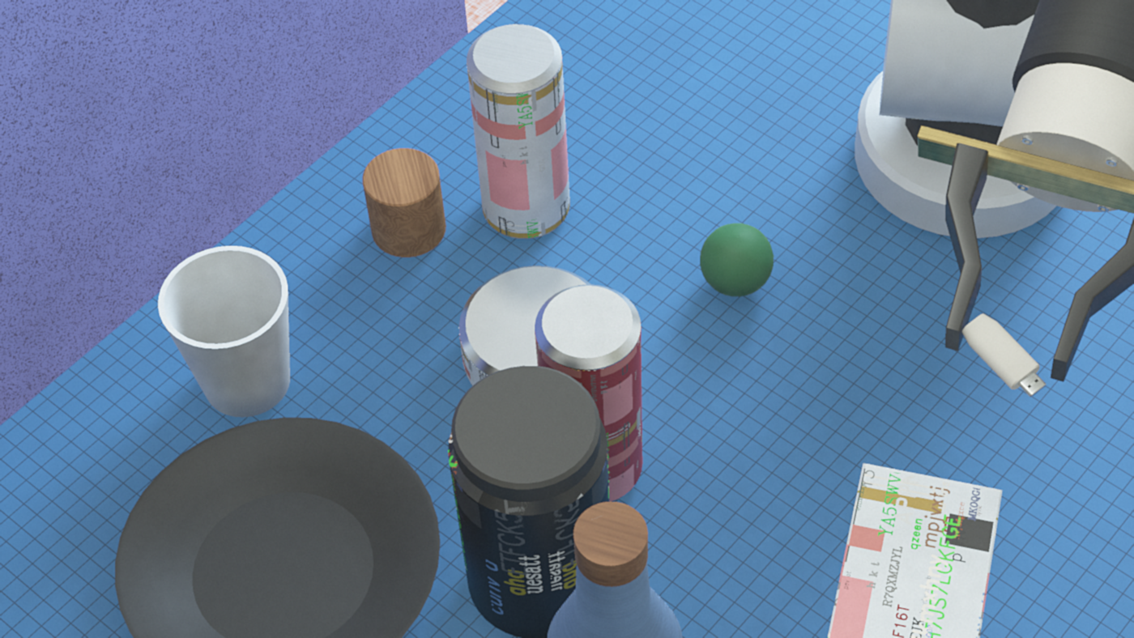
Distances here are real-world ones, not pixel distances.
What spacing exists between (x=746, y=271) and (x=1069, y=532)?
0.23m

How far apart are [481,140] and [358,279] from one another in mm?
118

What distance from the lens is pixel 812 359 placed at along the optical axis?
3.748 feet

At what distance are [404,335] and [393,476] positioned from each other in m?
0.11

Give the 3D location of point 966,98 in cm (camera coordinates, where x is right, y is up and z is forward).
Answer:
(22.2, 12.3, 111.6)

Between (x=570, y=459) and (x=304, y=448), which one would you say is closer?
(x=570, y=459)

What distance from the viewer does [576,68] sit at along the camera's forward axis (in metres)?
1.29

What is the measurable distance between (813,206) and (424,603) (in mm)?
357

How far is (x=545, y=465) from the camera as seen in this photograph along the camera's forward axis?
930mm

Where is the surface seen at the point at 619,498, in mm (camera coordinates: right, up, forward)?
(28, -97, 1086)

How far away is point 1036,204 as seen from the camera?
1176 millimetres

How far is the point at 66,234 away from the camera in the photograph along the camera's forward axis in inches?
58.52

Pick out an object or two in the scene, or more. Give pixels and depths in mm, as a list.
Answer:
- plug (1003, 355): 787 mm
- cup (230, 312): 1136 mm

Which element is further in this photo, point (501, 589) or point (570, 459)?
point (501, 589)

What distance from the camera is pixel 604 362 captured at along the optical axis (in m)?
0.98

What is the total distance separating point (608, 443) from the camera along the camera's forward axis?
1.04m

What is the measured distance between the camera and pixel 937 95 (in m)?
1.12

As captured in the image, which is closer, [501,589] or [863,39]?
[501,589]
